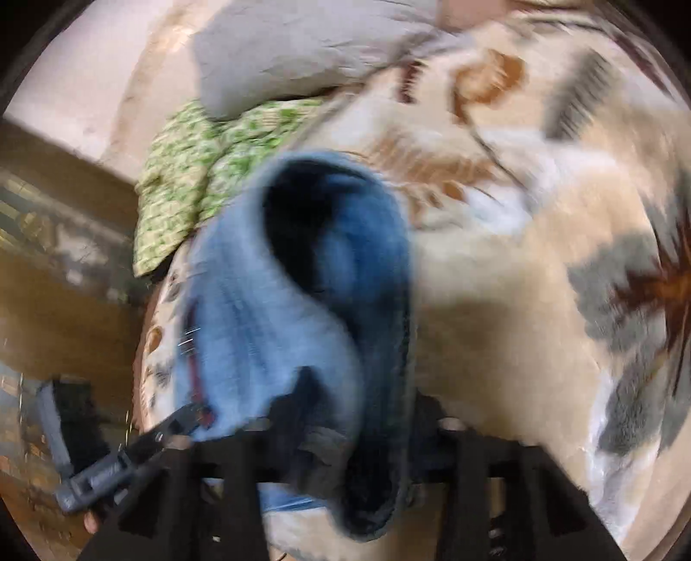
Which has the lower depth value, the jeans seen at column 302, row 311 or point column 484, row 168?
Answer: the jeans seen at column 302, row 311
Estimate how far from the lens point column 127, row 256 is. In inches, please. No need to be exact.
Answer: 35 in
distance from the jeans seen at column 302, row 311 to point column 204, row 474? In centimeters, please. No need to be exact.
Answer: 8 cm
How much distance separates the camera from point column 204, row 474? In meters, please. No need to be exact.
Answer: 0.06 m
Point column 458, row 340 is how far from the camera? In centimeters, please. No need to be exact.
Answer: 12 cm
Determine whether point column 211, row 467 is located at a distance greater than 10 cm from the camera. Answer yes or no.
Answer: no
